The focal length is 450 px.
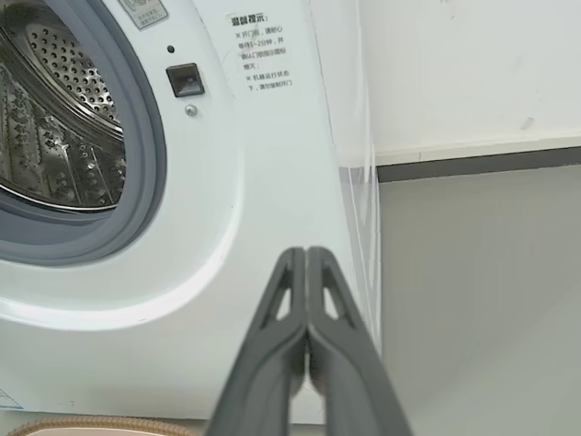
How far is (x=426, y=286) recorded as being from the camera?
76.6 cm

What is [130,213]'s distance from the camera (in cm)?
41.3

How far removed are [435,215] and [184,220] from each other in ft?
2.061

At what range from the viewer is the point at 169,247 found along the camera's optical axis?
0.442 m

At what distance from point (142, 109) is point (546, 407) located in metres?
0.584

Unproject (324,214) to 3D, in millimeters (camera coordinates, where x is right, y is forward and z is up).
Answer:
(27, 362, 3)

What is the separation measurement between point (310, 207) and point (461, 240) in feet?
1.857

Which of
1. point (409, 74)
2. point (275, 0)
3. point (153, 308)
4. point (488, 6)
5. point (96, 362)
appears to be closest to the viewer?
point (275, 0)

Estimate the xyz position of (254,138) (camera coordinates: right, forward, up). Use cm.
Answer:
(-2.6, 32.8, 5.7)

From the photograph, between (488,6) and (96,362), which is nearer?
(96,362)

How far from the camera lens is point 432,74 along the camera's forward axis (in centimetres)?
87.6

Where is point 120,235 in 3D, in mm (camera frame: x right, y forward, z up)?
(-163, 436, -17)

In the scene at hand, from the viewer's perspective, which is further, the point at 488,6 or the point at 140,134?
the point at 488,6

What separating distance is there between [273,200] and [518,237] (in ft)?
2.024

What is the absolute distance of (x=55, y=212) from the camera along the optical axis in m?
0.546

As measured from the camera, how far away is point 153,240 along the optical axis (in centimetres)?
43.9

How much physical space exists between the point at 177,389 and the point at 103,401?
0.452 feet

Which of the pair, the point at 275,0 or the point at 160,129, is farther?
the point at 160,129

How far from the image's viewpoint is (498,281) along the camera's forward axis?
0.738 metres

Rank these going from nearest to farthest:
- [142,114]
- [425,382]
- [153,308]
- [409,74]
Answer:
[142,114] < [153,308] < [425,382] < [409,74]

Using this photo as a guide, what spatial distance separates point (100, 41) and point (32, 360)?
0.447 metres

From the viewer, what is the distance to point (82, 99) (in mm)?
800

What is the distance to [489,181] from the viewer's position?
956mm
